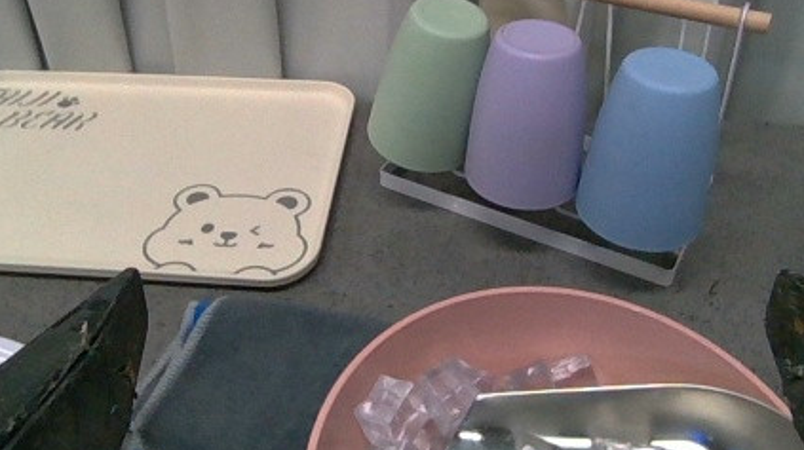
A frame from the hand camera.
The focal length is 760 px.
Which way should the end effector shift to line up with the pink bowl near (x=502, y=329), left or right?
right

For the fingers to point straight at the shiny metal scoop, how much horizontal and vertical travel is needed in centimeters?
right by 12.4 centimeters, then down by 17.9 centimeters

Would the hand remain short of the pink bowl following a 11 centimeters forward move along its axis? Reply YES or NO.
YES

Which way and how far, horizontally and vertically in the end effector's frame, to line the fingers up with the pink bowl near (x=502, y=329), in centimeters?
right by 5.1 centimeters, then down by 20.0 centimeters

